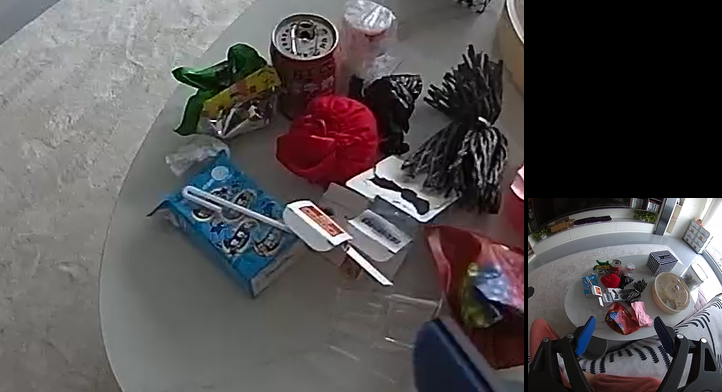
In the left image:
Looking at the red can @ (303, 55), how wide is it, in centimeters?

5.5 cm.

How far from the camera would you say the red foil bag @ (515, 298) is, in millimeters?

325 mm.

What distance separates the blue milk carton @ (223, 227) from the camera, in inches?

17.5 in.

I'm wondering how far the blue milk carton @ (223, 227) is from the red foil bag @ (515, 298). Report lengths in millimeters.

232 mm.

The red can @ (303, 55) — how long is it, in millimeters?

81 mm.

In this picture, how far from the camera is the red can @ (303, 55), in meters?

0.462 m.

